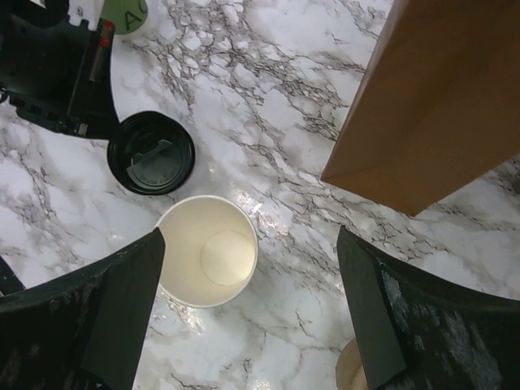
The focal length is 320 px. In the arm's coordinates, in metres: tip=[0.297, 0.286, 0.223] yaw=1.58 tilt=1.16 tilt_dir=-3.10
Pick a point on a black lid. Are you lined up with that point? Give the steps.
Black lid: at (150, 154)
Where the gripper would land if lowered vertically: (271, 268)
Offset right in the picture ≈ -0.135 m
Offset up in the picture ≈ 0.128 m
Picture right, in the arm's axes = (cos(yaw), sin(yaw)) = (cos(1.58), sin(1.58)) = (-0.009, 1.000)
Picture up, in the arm's axes = (-sin(yaw), cos(yaw)) = (-1.000, -0.009)
Move = offset right × picture right + offset up × picture up = -0.135 × (-0.009, 1.000) + 0.128 × (-1.000, -0.009) = (-0.127, -0.136) m
Target = tip + move = (0.297, 0.286) + (-0.127, -0.136) = (0.170, 0.150) m
Length of the move = √((-0.127)² + (-0.136)²) = 0.186 m
Lined up (within 0.02 m)? 0.186 ≥ 0.02, so no
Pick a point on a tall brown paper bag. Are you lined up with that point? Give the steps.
Tall brown paper bag: at (432, 121)
Where the gripper would land if lowered vertically: (271, 268)
Offset right in the picture ≈ 0.119 m
Offset up in the picture ≈ 0.086 m
Picture right, in the arm's axes = (cos(yaw), sin(yaw)) = (cos(1.58), sin(1.58)) = (-0.009, 1.000)
Picture up, in the arm's axes = (-sin(yaw), cos(yaw)) = (-1.000, -0.009)
Move = offset right × picture right + offset up × picture up = 0.119 × (-0.009, 1.000) + 0.086 × (-1.000, -0.009) = (-0.087, 0.118) m
Target = tip + move = (0.297, 0.286) + (-0.087, 0.118) = (0.210, 0.404) m
Length of the move = √((-0.087)² + 0.118²) = 0.147 m
Lined up (within 0.02 m)? 0.147 ≥ 0.02, so no
